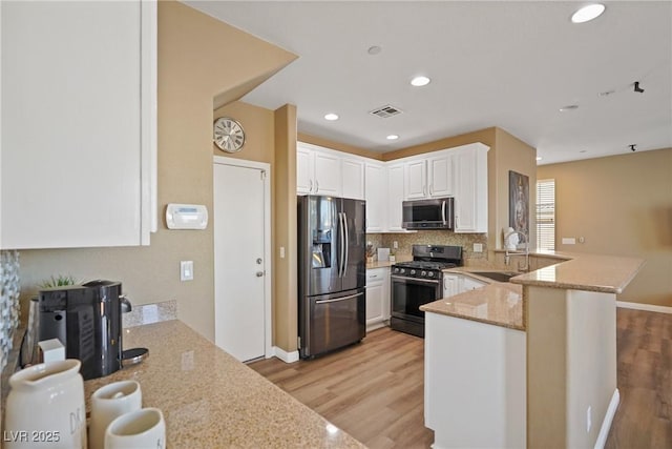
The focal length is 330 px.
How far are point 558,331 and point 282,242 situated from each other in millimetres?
2502

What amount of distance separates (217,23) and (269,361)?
302 cm

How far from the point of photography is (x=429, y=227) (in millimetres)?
4398

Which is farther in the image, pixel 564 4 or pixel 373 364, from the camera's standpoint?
pixel 373 364

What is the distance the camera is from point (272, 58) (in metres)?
2.30

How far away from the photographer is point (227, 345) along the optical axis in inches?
128

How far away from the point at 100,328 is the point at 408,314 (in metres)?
3.68

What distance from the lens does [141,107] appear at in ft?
3.31

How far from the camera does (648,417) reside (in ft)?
7.78

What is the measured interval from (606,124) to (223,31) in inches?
179

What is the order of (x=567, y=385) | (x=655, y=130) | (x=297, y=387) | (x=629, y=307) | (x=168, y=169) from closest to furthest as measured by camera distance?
1. (x=567, y=385)
2. (x=168, y=169)
3. (x=297, y=387)
4. (x=655, y=130)
5. (x=629, y=307)

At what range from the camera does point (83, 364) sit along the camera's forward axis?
3.63 ft

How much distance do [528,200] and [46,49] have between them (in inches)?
223

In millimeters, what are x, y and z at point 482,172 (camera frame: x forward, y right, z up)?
(4043, 1817, 638)

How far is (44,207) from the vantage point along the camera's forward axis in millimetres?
861

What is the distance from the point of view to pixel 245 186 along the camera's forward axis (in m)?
3.35

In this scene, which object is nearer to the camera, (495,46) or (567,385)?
(567,385)

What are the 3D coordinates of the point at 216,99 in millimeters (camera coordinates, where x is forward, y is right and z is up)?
(2316, -847, 888)

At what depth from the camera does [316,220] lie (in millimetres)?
3482

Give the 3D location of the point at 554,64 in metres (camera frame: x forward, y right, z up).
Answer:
(2.57, 1.72, 1.26)

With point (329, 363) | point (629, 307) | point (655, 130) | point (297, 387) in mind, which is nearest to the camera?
point (297, 387)

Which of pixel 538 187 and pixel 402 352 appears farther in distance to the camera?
pixel 538 187

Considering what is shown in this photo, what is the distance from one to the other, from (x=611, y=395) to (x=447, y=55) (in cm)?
281
